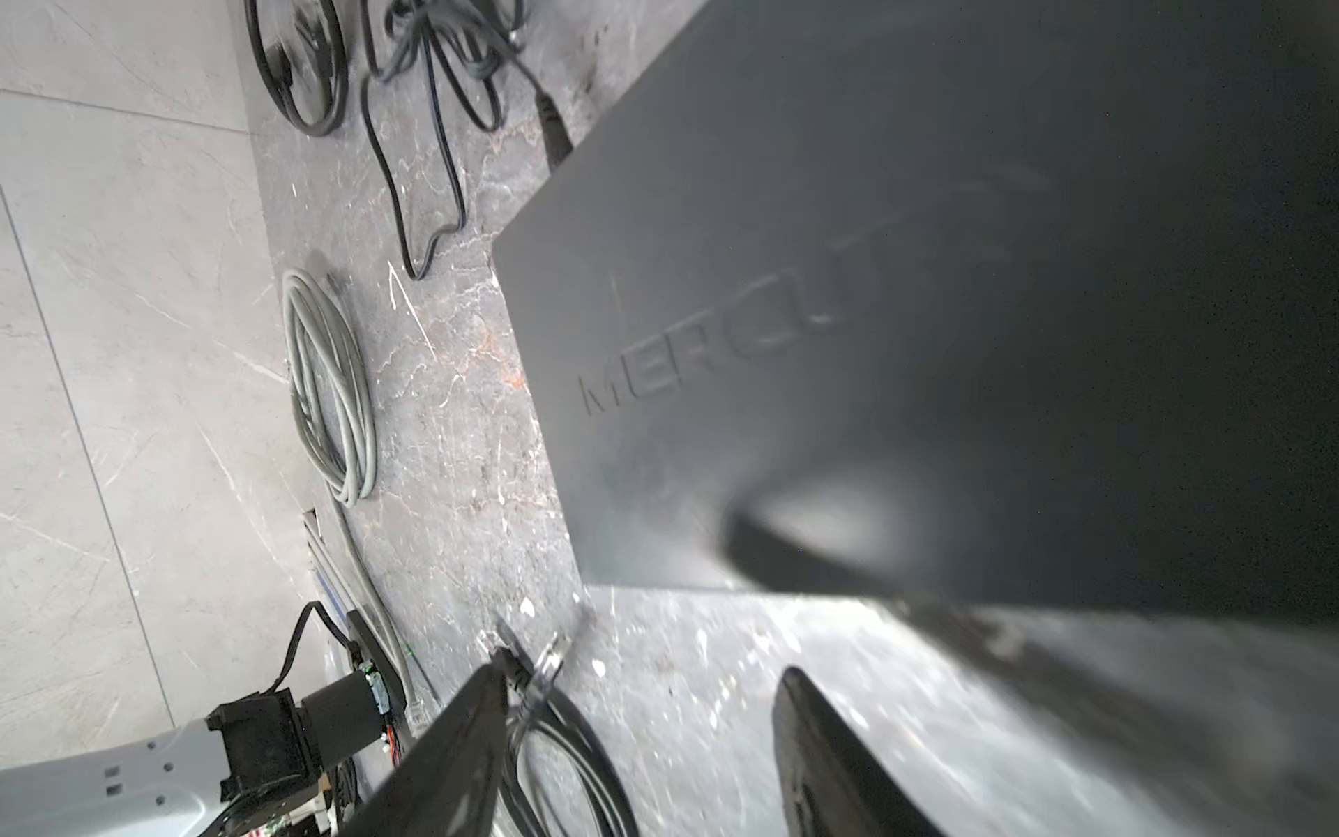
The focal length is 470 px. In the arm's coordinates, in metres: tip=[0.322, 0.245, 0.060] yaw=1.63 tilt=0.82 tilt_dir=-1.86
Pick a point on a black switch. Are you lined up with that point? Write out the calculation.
Black switch: pixel (834, 217)
Spot straight below the gripper: (760, 588)
Gap right in the picture ≈ 0.025 m
Gap up in the picture ≈ 0.083 m
Picture right, in the arm's axes = (cos(yaw), sin(yaw)) = (cos(1.63), sin(1.63)) = (-0.059, 0.998)
Picture up, in the arm's axes = (-sin(yaw), cos(yaw)) = (-0.998, -0.059)
Move = gap right · picture right + gap up · picture up = 0.025 · (-0.059, 0.998) + 0.083 · (-0.998, -0.059) = (-0.084, 0.020) m
Goal = tip + move = (0.322, 0.245) + (-0.084, 0.020) = (0.238, 0.265) m
Length of the move = √((-0.084)² + 0.020²) = 0.086 m
Lined up (within 0.02 m)? 0.086 ≥ 0.02, so no
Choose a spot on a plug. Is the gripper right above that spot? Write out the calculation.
Plug: pixel (555, 138)
Spot straight below the gripper: (760, 588)
Gap right in the picture ≈ -0.062 m
Gap up in the picture ≈ 0.115 m
Picture right, in the arm's axes = (cos(yaw), sin(yaw)) = (cos(1.63), sin(1.63)) = (-0.059, 0.998)
Picture up, in the arm's axes = (-sin(yaw), cos(yaw)) = (-0.998, -0.059)
Move = gap right · picture right + gap up · picture up = -0.062 · (-0.059, 0.998) + 0.115 · (-0.998, -0.059) = (-0.111, -0.069) m
Goal = tip + move = (0.322, 0.245) + (-0.111, -0.069) = (0.211, 0.176) m
Length of the move = √((-0.111)² + (-0.069)²) = 0.131 m
Lined up (within 0.02 m)? 0.131 ≥ 0.02, so no
